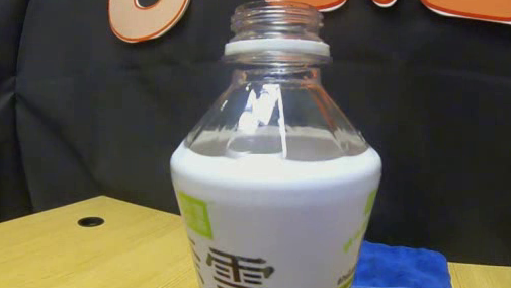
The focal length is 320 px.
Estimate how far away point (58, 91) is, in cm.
60.8
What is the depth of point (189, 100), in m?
0.499
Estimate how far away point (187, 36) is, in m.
0.464
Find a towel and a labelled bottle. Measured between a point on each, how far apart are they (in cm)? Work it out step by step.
Towel: at (401, 275), depth ≈ 30.9 cm
Labelled bottle: at (274, 166), depth ≈ 6.8 cm
Offset in the image plane ≈ 18.4 cm
Depth offset = 30.9 - 6.8 = 24.1 cm
Straight-line distance = sqrt(offset in the image plane^2 + depth offset^2) = sqrt(18.4^2 + 24.1^2) = 30.3 cm
